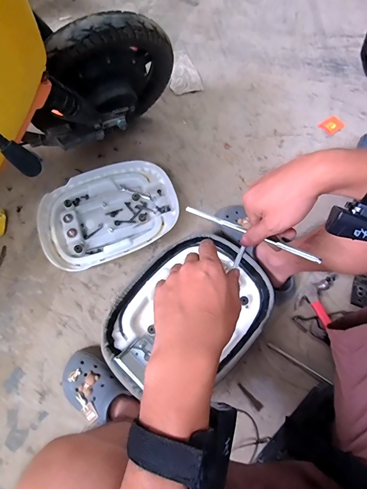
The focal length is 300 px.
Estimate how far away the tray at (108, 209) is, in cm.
80.0
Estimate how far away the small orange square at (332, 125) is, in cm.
91.2
